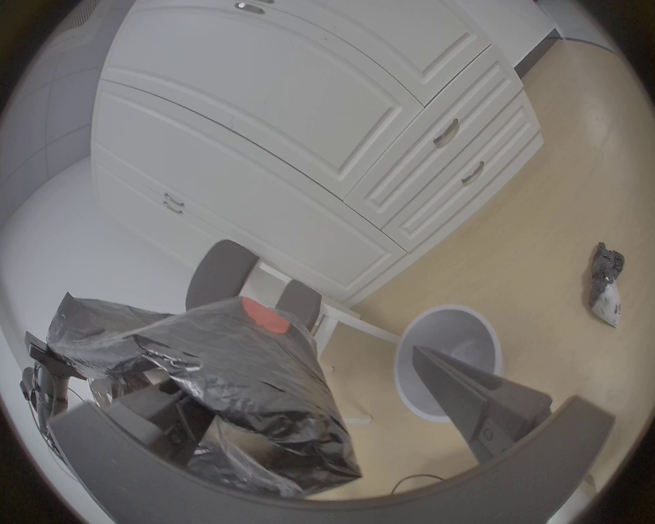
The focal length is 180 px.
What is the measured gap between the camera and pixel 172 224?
67.3cm

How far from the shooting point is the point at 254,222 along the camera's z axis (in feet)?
2.174

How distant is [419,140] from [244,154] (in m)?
0.552

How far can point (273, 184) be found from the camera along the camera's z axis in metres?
0.561

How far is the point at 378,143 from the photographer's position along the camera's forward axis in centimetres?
45.9

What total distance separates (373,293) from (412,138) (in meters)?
0.720

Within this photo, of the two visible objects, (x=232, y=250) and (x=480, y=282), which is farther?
(x=232, y=250)

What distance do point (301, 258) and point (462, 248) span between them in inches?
26.05

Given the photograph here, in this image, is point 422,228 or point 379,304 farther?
point 379,304

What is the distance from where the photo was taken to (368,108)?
0.395 m

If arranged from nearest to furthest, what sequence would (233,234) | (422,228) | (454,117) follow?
(454,117)
(422,228)
(233,234)

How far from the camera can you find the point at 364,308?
3.014 feet

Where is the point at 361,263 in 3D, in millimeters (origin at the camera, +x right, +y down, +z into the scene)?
(153, 7, 782)

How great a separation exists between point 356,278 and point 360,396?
1.746 ft

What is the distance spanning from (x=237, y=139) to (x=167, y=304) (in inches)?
40.59

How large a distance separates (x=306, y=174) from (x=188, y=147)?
45.3cm

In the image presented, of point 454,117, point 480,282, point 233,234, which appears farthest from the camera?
point 233,234

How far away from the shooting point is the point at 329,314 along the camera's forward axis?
1.437ft

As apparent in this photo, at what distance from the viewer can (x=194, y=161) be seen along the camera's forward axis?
0.493 metres

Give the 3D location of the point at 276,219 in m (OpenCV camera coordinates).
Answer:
(-0.195, -0.162, 0.654)

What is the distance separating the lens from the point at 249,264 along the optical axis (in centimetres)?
67.8

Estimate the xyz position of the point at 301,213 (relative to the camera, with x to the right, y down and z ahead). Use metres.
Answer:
(-0.094, -0.180, 0.630)

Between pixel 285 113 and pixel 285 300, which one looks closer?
pixel 285 113
